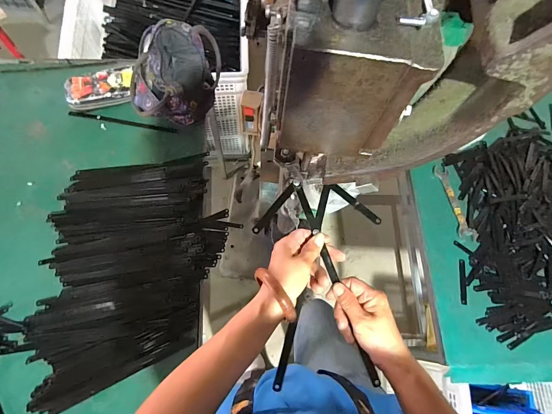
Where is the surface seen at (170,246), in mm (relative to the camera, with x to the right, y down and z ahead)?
(-256, 98, 722)

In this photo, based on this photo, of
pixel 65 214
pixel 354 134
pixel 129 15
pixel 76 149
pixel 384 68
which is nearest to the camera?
pixel 384 68

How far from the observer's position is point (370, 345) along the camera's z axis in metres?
0.365

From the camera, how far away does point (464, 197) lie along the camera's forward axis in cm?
76.2

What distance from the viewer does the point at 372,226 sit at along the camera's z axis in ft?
5.192

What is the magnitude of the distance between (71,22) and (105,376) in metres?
1.323

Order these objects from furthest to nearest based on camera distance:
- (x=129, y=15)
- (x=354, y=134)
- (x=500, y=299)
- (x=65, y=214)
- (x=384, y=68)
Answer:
(x=129, y=15) > (x=65, y=214) > (x=500, y=299) > (x=354, y=134) > (x=384, y=68)

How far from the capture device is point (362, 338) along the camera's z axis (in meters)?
0.370

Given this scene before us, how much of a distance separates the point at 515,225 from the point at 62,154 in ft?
3.912

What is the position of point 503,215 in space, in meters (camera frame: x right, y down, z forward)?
(0.567, 0.023, 0.742)

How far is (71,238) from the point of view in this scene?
73.1cm

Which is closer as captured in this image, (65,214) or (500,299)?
(500,299)

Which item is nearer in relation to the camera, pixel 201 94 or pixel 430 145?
pixel 430 145

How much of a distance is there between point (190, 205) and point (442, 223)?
2.051 feet

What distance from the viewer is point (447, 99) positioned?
0.843 ft

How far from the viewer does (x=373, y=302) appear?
1.257ft

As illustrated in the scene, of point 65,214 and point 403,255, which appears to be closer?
point 65,214

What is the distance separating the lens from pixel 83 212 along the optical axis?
0.756 meters

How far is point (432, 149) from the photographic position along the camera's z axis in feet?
0.925

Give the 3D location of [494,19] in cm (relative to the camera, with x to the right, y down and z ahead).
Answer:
(13.8, -11.8, 19.2)

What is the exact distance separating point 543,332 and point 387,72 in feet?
2.523

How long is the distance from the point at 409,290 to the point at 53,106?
5.389 feet

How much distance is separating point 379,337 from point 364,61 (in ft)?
1.027
